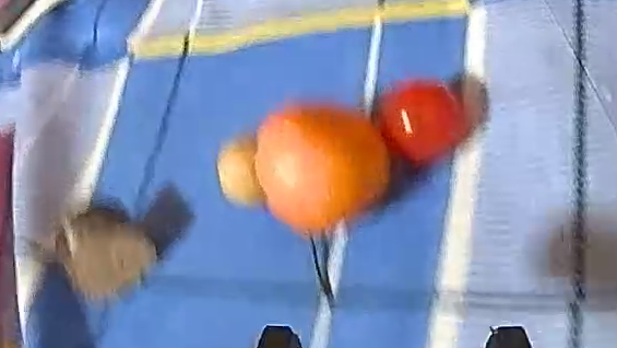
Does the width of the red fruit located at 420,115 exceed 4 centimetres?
No.

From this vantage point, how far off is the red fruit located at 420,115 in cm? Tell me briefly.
Roughly 20.0 centimetres.

